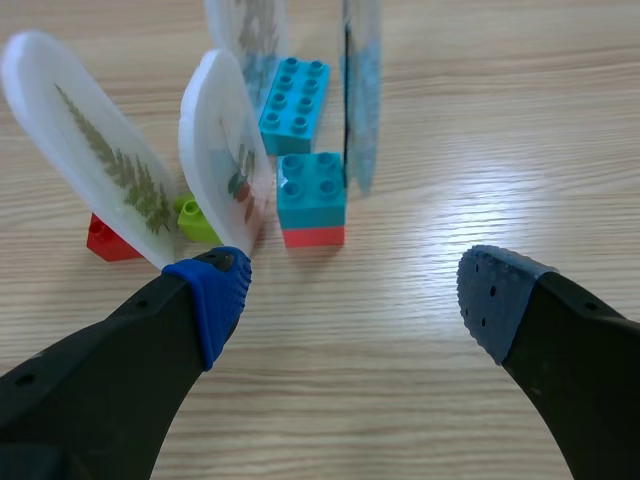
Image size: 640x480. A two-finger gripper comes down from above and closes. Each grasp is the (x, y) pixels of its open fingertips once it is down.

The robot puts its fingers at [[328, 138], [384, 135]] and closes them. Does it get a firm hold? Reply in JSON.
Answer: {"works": true}

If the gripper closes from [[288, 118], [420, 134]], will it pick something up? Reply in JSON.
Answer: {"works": true}

